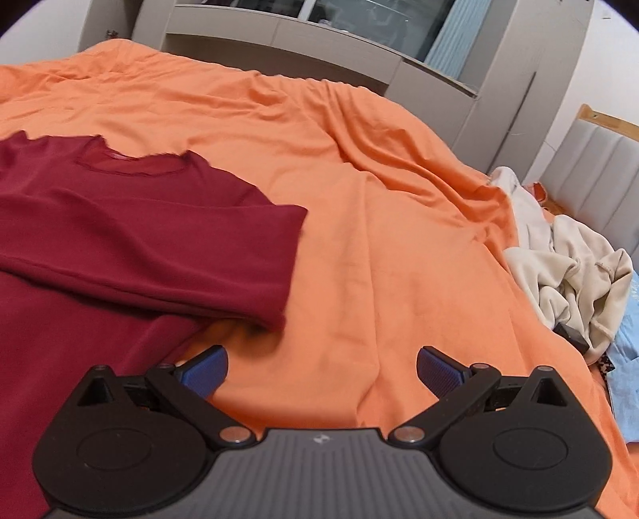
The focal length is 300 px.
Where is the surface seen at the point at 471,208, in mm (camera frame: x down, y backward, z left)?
(-143, -538, -302)

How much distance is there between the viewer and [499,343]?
0.22 metres

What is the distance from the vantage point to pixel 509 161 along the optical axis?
142.6 centimetres

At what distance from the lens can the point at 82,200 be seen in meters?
0.17

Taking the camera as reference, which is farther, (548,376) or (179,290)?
(179,290)

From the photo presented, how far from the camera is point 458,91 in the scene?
1254mm

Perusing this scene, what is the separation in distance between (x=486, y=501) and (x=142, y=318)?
17.0 centimetres

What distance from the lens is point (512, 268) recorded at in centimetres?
37.1

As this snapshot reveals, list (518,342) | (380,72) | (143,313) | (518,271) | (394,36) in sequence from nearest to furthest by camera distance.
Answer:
(143,313), (518,342), (518,271), (380,72), (394,36)

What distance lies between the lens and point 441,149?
0.59 m

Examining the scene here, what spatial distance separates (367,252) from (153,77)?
922 millimetres

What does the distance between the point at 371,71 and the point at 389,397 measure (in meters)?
1.60

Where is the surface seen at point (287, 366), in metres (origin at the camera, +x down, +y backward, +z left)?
(0.052, -0.171, 0.021)

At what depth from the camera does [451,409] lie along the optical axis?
65mm

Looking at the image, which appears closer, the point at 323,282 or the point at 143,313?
the point at 143,313

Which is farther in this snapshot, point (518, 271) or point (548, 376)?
point (518, 271)

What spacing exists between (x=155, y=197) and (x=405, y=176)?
0.47 m

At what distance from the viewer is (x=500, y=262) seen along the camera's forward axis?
394 mm

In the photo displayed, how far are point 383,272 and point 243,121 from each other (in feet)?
1.65

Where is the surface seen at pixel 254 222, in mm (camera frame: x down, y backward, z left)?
(-49, -248, 59)

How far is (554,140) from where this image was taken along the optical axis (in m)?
1.22

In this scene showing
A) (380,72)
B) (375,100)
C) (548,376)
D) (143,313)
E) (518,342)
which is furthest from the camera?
(380,72)

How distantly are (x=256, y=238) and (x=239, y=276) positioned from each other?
2.08 inches
